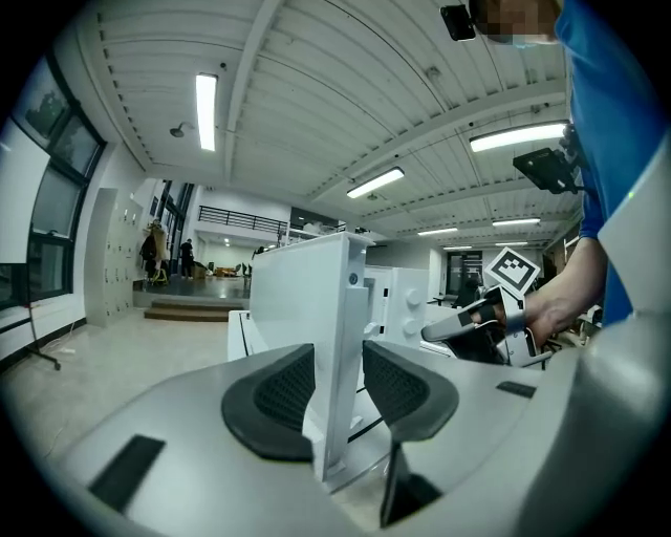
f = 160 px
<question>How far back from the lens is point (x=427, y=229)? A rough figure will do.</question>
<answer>426 centimeters</answer>
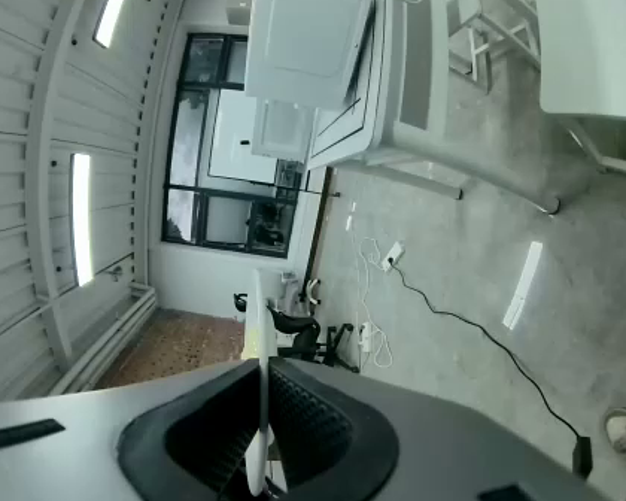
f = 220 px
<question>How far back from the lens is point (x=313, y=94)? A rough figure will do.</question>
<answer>49 centimeters</answer>
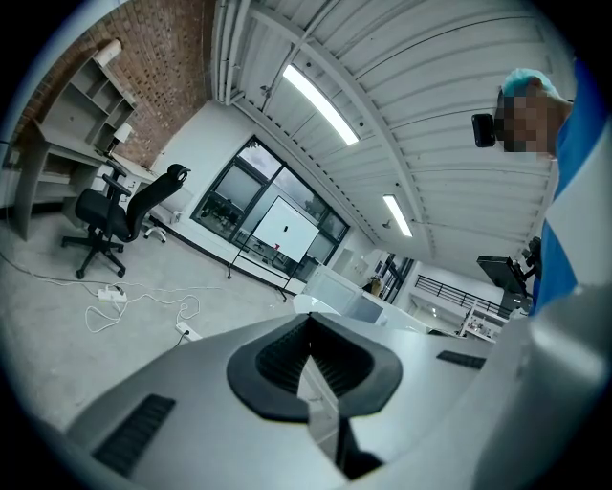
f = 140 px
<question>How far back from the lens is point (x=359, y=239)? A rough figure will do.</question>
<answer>423 centimeters</answer>
